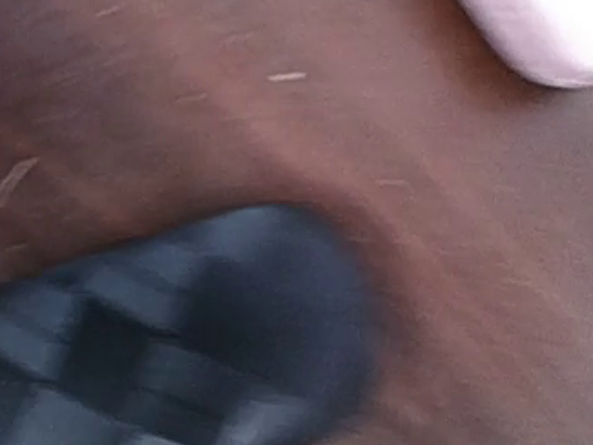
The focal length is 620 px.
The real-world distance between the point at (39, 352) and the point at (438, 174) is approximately 12.3 centimetres.
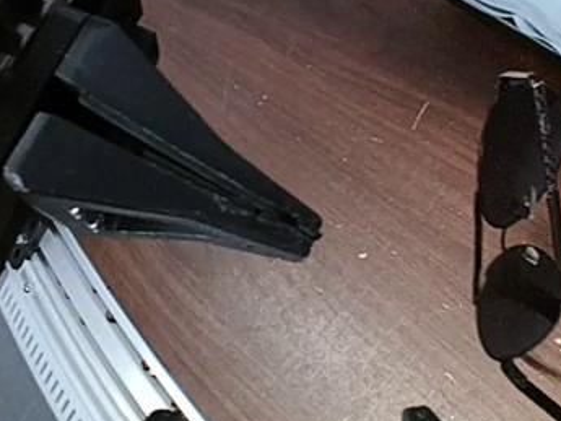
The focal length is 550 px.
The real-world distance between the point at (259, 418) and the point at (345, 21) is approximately 26.5 centimetres.
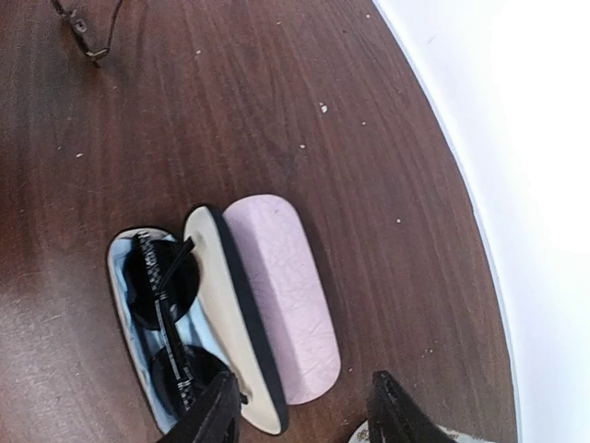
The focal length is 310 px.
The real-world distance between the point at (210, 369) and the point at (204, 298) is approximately 5.0 centimetres.
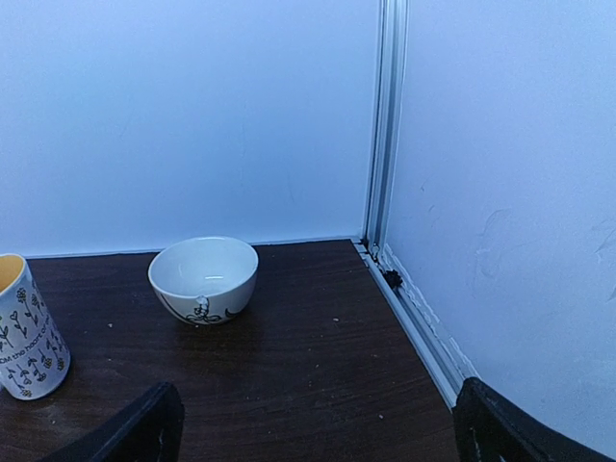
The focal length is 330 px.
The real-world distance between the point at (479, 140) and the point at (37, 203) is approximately 64.0 centimetres.
